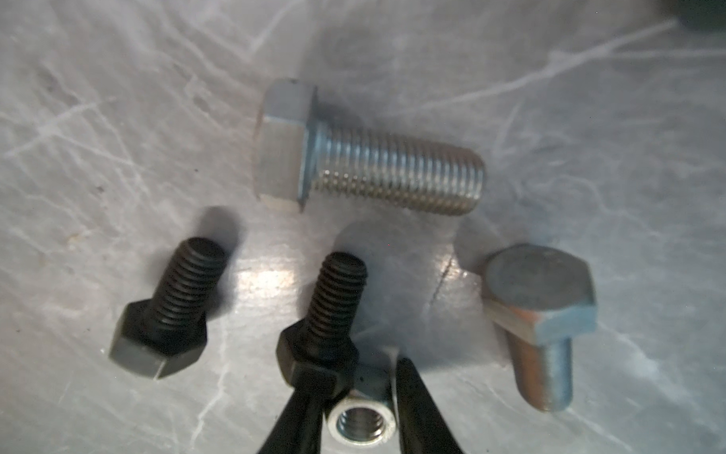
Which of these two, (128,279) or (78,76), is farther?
(128,279)

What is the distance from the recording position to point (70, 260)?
8.5 centimetres

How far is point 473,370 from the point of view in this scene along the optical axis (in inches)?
3.91

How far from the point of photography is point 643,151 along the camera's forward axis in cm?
7.1

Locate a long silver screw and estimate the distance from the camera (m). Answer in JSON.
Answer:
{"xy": [367, 154], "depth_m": 0.056}

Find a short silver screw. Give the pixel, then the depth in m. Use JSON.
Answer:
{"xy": [541, 319], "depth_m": 0.062}

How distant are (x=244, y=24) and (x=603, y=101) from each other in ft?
0.292

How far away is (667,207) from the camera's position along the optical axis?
7.6 cm

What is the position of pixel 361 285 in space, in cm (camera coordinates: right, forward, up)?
(-0.1, 7.5, -1.5)

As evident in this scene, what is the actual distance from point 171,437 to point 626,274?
18.1cm

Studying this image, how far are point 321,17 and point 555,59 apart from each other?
5.6cm

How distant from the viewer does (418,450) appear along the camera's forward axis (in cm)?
6.6

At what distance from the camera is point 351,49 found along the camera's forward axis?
0.206 ft

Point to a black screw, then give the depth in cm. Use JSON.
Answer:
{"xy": [321, 319], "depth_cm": 7.4}

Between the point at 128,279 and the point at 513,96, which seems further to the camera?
the point at 128,279

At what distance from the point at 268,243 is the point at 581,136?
9.1cm

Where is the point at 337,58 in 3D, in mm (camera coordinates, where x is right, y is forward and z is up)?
(-6, 63, 38)

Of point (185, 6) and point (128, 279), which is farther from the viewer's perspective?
point (128, 279)

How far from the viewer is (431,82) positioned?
65 millimetres

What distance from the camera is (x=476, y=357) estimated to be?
9.7 cm

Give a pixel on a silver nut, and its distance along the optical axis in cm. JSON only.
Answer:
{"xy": [361, 422], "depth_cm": 9.3}
